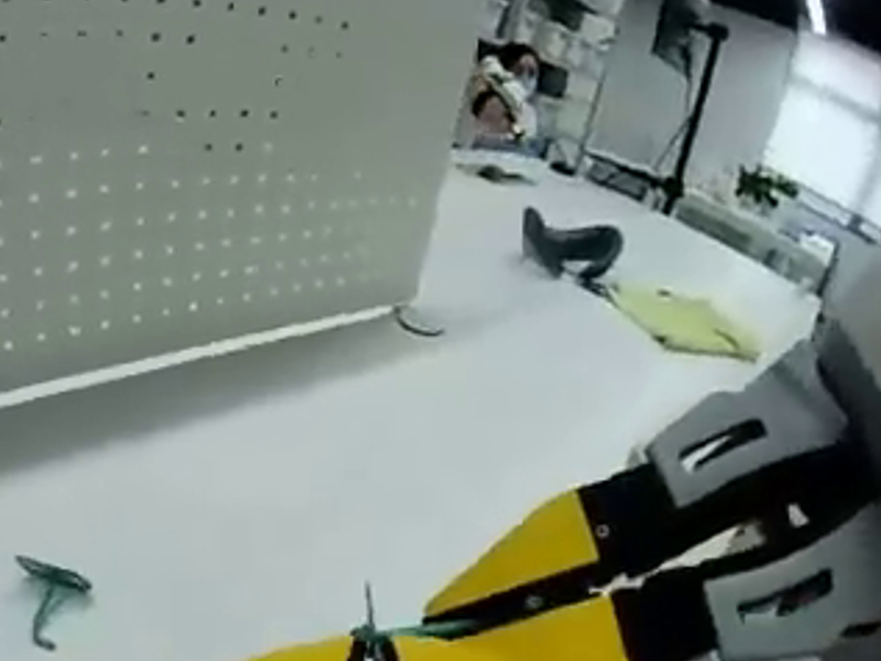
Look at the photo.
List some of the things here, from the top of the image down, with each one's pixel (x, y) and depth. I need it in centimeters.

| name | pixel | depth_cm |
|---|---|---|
| green potted plant | [757, 187] | 312.5 |
| black curved object | [587, 251] | 91.2 |
| yellow-green cloth | [682, 323] | 79.7 |

